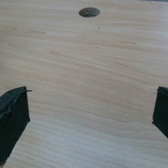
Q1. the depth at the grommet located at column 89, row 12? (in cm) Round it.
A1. 35 cm.

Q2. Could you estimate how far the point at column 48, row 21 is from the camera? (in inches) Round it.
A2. Close to 13 in.

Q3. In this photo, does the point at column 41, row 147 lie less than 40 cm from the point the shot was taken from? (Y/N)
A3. Y

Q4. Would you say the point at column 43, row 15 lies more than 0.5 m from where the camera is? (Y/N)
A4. N

